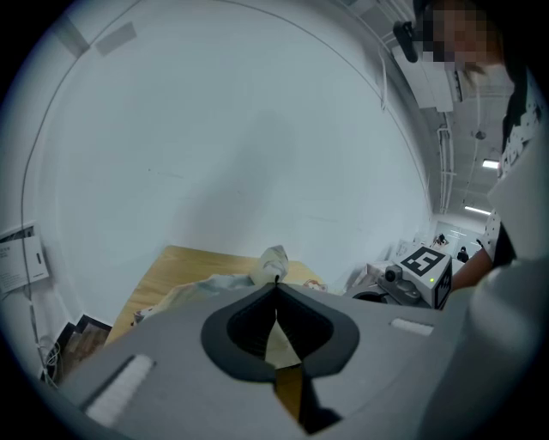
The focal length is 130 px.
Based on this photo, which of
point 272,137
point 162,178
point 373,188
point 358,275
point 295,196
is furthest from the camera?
point 358,275

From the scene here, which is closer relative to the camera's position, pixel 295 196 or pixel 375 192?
pixel 295 196

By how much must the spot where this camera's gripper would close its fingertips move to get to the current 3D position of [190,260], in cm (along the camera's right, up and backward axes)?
(-27.9, -8.2, -25.9)

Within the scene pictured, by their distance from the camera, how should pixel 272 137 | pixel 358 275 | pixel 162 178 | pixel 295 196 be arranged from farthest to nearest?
1. pixel 358 275
2. pixel 295 196
3. pixel 272 137
4. pixel 162 178

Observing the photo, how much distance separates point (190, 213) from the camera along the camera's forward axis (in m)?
0.42

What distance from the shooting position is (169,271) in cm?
28.2

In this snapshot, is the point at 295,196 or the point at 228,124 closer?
the point at 228,124

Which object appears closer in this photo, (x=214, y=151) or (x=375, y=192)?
(x=214, y=151)

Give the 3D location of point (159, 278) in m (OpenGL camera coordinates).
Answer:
(-0.287, -0.148, -0.246)

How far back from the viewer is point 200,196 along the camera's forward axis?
41.7 cm

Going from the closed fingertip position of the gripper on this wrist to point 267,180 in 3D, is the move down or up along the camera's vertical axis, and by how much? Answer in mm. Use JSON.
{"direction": "up", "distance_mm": 204}

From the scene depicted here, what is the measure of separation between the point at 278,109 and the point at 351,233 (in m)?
0.81

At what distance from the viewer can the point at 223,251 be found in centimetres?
49.2

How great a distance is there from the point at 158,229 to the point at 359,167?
105.9cm

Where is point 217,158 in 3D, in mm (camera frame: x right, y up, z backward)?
(-196, 213, -409)

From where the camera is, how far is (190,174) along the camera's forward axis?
0.39 m

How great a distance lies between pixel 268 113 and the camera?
16.96 inches

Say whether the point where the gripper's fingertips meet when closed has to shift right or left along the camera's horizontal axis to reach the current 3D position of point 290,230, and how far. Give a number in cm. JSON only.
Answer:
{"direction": "right", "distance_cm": 7.0}

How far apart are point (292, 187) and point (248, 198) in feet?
0.65

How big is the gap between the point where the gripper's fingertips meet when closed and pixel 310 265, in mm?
646

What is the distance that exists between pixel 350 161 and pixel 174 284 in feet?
3.04

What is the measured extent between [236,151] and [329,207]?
517 mm

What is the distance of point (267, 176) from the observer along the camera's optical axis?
0.49m

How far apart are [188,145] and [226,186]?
19.9 centimetres

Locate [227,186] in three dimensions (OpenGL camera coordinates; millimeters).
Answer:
(-164, 120, -445)

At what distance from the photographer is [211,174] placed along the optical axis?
1.360ft

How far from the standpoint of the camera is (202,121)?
355mm
